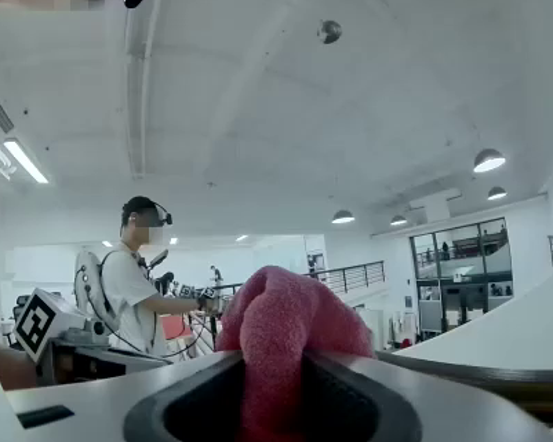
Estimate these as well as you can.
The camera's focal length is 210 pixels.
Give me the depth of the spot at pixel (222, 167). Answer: about 464 cm
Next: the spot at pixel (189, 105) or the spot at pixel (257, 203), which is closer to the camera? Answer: the spot at pixel (189, 105)
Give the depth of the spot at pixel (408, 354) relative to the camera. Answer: about 164 cm
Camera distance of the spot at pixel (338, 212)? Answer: about 494 cm
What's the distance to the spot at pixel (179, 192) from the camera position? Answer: about 447 cm
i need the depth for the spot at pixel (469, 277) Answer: about 566 cm
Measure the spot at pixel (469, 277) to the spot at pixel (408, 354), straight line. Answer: about 679 cm
